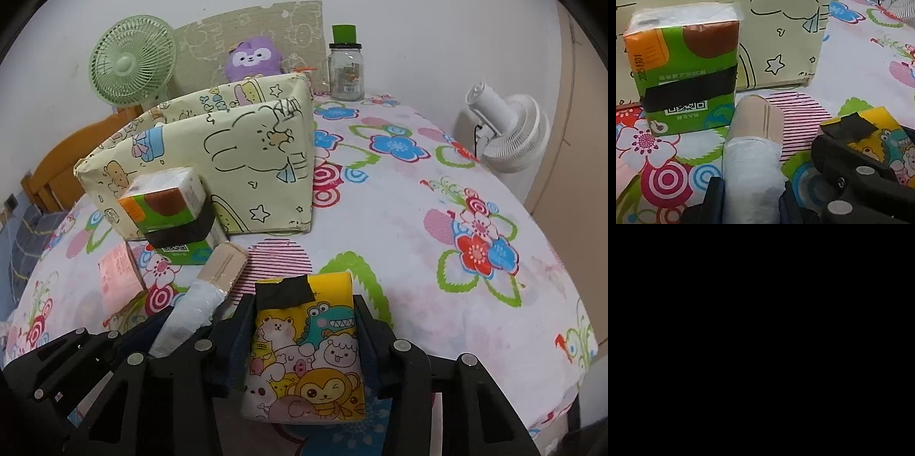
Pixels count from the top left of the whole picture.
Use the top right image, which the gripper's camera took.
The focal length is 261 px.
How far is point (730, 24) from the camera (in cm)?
10.9
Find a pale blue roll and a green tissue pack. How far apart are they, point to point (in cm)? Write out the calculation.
Pale blue roll: pixel (751, 195), depth ≈ 10.2 cm
Green tissue pack: pixel (684, 73), depth ≈ 11.9 cm
Offset across the image ≈ 6.1 cm
Depth offset = 11.9 - 10.2 = 1.7 cm
Straight-line distance = sqrt(offset across the image^2 + depth offset^2) = sqrt(6.1^2 + 1.7^2) = 6.3 cm
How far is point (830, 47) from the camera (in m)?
0.237
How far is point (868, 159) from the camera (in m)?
0.095
